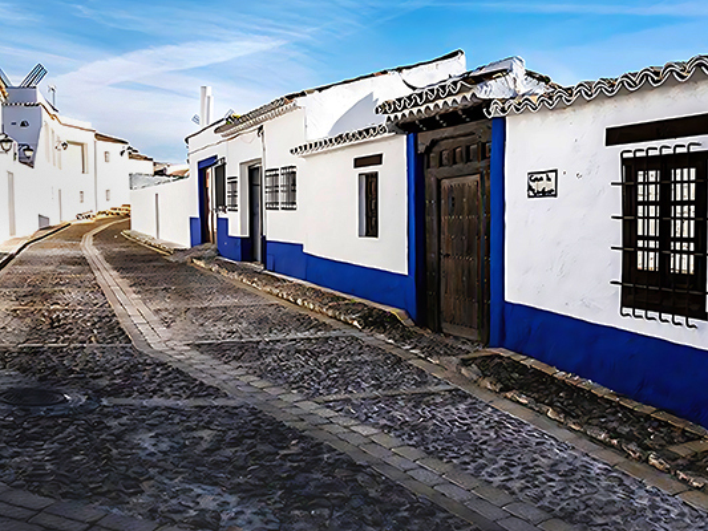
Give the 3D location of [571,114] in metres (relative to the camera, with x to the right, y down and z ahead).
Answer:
(2.07, -1.43, 6.88)

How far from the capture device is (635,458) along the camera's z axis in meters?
4.92

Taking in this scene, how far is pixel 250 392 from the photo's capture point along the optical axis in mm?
6652

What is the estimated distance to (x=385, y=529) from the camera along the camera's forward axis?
3908 millimetres

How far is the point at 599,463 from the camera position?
16.0 ft

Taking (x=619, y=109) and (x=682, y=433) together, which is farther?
(x=619, y=109)

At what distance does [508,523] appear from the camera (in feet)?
13.2

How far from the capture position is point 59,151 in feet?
135

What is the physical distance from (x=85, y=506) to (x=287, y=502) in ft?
3.62

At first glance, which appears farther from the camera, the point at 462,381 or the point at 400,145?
the point at 400,145

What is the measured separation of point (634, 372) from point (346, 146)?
7014mm

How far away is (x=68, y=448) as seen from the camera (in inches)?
197

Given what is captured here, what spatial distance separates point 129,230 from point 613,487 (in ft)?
112

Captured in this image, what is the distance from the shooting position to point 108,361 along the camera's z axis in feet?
25.4

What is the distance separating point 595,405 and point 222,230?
50.5 feet

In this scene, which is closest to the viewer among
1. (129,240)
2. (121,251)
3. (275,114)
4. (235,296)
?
(235,296)

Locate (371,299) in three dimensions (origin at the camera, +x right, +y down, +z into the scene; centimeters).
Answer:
(27, 52, 1139)

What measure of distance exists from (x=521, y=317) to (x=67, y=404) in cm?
451

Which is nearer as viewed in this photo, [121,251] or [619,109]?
[619,109]

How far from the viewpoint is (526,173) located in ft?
24.9

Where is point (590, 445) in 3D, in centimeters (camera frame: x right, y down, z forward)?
(169, 129, 524)

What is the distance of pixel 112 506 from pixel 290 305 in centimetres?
793

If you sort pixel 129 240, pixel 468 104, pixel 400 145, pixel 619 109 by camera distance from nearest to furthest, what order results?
pixel 619 109
pixel 468 104
pixel 400 145
pixel 129 240
